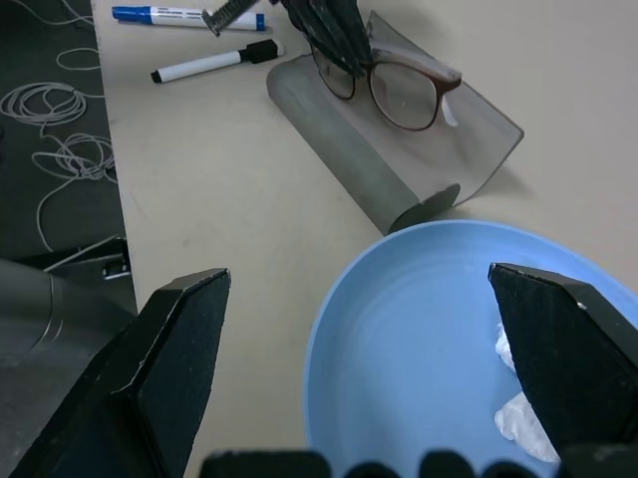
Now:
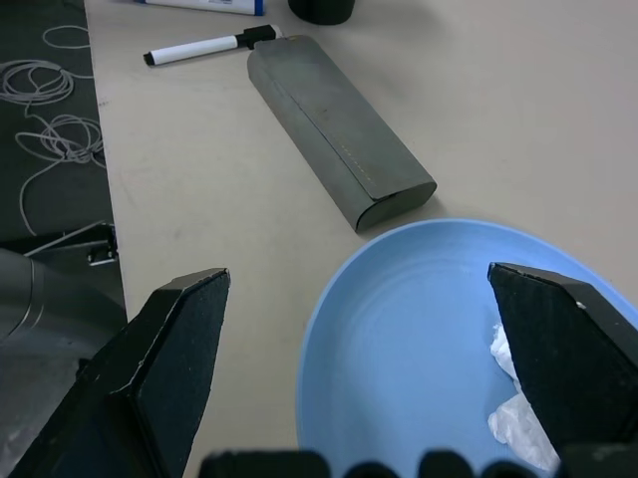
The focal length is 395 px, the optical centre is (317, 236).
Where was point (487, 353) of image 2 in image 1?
[493, 351]
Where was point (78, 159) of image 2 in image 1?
[91, 176]
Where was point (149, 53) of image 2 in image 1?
[156, 71]
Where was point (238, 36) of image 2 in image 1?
[241, 51]
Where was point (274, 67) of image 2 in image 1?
[276, 79]
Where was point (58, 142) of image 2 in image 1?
[72, 161]
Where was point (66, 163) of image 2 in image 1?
[80, 180]
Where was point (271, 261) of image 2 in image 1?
[278, 266]
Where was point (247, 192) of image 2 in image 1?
[253, 201]
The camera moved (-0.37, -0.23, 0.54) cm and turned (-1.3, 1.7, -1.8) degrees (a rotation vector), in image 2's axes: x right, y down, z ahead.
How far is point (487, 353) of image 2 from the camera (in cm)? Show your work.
Match in image 1: (493, 351)
Lens distortion: small
With the camera's turn undone = (493, 351) rotated by (1.3, -1.7, 1.8) degrees = (475, 345)
Shift in x = 475 - 487 = -12 px
Pixels from centre = 475 - 317 = 158 px
Depth = (focal length × move right - pixels from centre × move ahead) / shift = (395 × (-0.37) - 158 × 0.54) / (-12) = (-146.15 - 85.32) / (-12) = -231.47 / (-12) = 19.3 cm
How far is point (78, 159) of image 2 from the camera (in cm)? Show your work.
Match in image 1: (91, 176)
Lens distortion: small
With the camera's turn undone = (91, 176) rotated by (1.3, -1.7, 1.8) degrees = (76, 158)
Shift in x = 76 - 78 = -2 px, too small to triangulate
Estimated depth ≈ 104.9 cm
